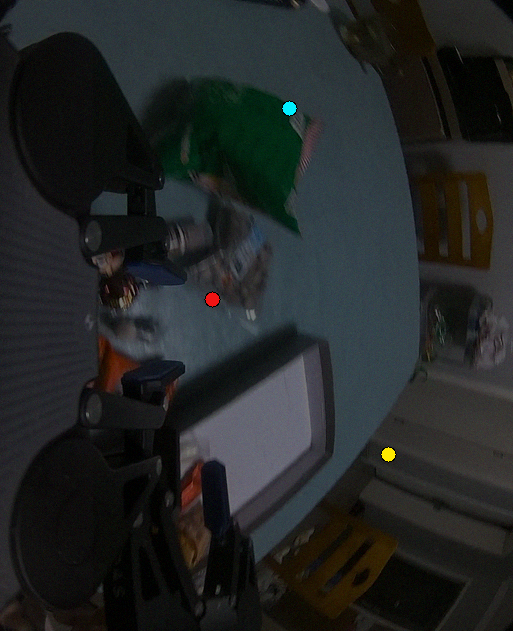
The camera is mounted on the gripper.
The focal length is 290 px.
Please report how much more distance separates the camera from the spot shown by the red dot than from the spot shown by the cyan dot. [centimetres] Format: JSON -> {"estimate_cm": 8.1}
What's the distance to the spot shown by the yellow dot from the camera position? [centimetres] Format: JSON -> {"estimate_cm": 242.1}
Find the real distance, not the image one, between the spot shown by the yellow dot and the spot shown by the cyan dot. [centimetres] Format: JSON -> {"estimate_cm": 300.8}
